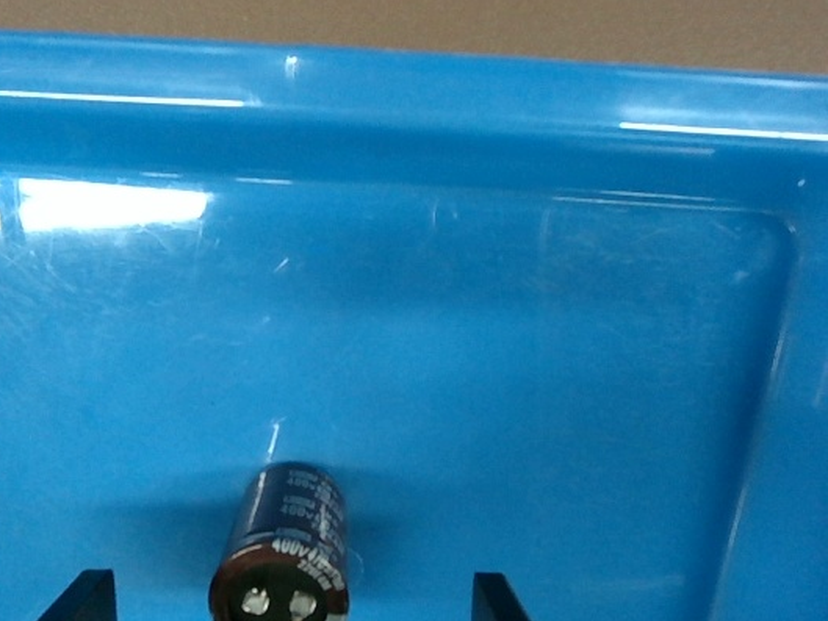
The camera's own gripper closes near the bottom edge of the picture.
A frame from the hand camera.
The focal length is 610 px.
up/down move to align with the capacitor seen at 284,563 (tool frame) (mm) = up by 26
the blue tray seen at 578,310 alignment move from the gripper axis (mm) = right by 76 and up by 80
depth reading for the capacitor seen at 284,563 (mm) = 128
